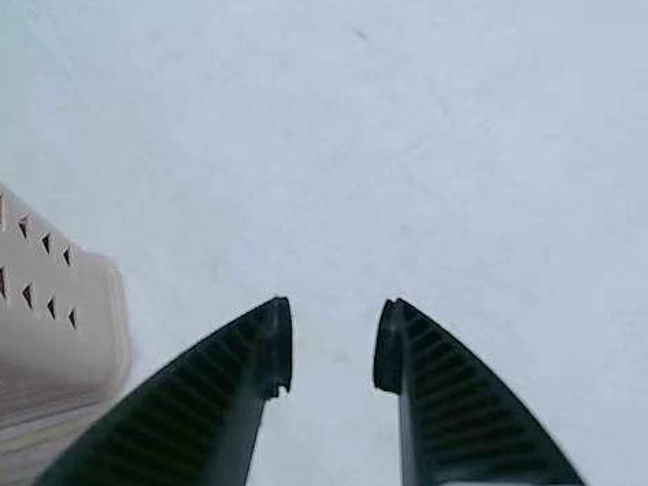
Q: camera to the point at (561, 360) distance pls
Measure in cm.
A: 26.3 centimeters or so.
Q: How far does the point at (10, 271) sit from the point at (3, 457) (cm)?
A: approx 11.9 centimeters
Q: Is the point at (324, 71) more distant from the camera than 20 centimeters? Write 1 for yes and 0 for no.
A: 1
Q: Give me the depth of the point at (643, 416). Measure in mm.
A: Looks like 251 millimeters.
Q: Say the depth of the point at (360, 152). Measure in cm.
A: 31.2 centimeters.
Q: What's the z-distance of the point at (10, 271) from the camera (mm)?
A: About 207 millimeters from the camera.
